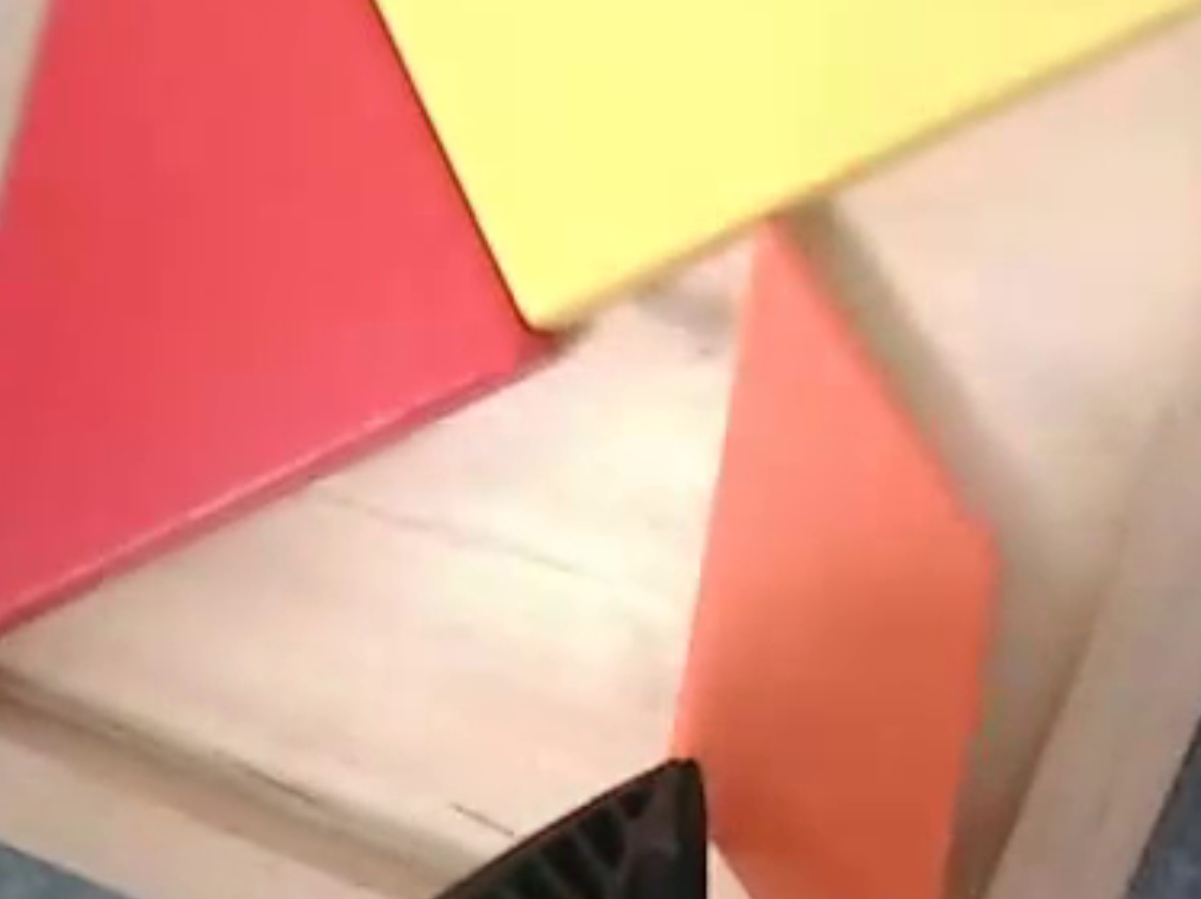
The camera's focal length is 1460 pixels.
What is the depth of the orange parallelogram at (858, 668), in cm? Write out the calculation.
Physical span ≈ 2.6 cm
Endpoints: (692, 641), (980, 688)
Span in the image = √((980 − 692)² + (688 − 641)²) = 292 px
Distance = focal length × physical span ÷ span in the image = 1460 × 2.6 ÷ 292 = 13.0 cm
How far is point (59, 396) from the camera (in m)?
0.14
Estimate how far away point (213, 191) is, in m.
0.14
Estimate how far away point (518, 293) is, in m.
0.13
